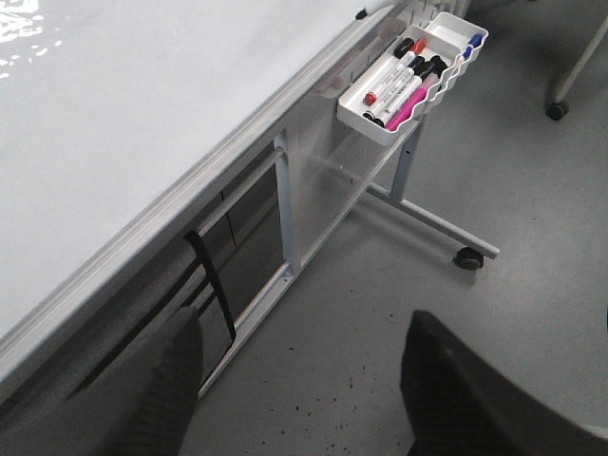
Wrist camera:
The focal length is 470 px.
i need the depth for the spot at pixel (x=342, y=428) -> 99 cm
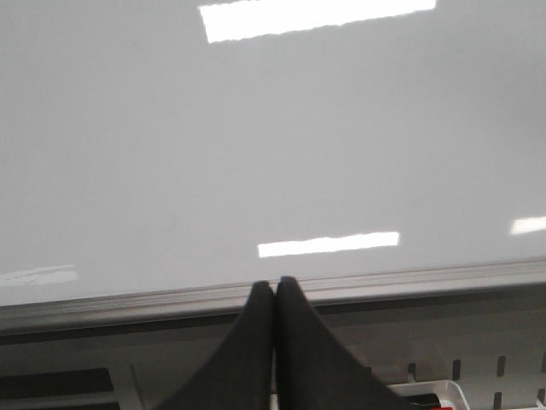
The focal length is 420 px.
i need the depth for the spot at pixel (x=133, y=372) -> 37 cm
